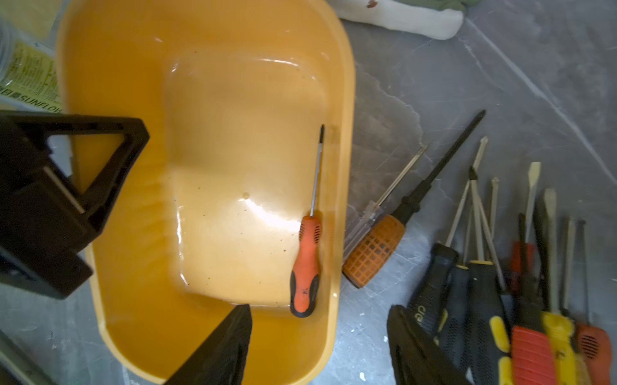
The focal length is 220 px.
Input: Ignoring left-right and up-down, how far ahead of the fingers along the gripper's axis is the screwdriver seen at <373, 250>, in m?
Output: 0.077 m from the fingertips.
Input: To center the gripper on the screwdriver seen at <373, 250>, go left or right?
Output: Right.
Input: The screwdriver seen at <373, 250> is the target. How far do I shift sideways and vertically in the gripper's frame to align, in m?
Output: Move the gripper 0.050 m to the right and 0.031 m down.
